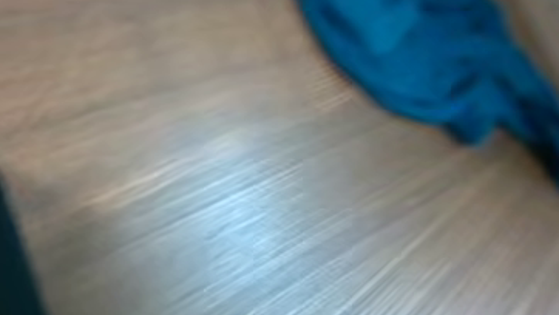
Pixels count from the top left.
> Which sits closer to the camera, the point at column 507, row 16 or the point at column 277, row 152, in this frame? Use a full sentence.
In this photo, of the point at column 507, row 16 and the point at column 277, row 152, the one closer to the camera is the point at column 277, row 152.
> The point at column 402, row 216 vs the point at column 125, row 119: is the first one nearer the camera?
No.
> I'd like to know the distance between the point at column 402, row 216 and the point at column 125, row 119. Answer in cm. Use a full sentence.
The point at column 402, row 216 and the point at column 125, row 119 are 22.1 cm apart.
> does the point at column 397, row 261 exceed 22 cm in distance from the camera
Yes.
